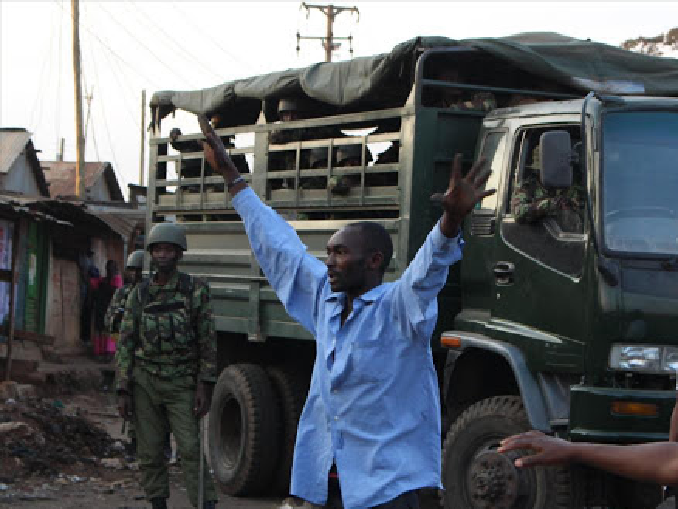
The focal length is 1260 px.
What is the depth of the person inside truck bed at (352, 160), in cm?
868.0
